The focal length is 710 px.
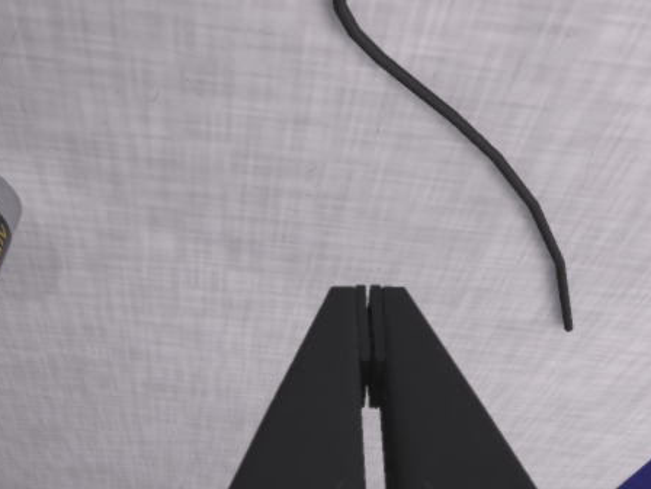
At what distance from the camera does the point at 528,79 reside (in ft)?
0.79

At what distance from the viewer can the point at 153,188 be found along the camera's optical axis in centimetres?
28.3

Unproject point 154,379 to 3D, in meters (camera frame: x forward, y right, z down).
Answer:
(0.400, -0.097, 0.077)

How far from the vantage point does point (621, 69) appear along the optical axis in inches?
9.39

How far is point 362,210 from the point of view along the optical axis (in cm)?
29.2

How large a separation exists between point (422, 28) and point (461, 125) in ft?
0.13

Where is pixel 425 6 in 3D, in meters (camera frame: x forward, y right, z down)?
(0.221, 0.031, -0.074)

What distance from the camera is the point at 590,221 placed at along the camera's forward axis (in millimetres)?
295

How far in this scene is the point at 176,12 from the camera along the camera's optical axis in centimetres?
22.3

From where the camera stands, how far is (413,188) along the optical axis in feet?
0.92

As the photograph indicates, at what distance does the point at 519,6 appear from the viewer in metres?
0.22

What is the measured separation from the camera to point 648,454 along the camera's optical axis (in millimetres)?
460

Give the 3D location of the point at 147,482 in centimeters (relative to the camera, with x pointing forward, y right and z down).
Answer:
(51.6, -13.1, 17.4)
